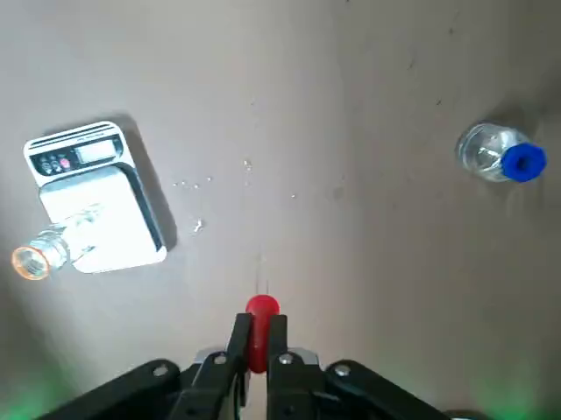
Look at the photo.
In the actual world, point (491,125) is how far from point (225,219)? Use centimeters. Reply in plain English.
Going straight from point (491,125) to point (225,219) covers 35.0 centimetres.
Find a thin red-topped dropper and give the pixel.
(260,309)
Distance of point (444,203) from the lens? Use centimeters. Reply in plain English.
Point (444,203) sits 43.9 centimetres from the camera.
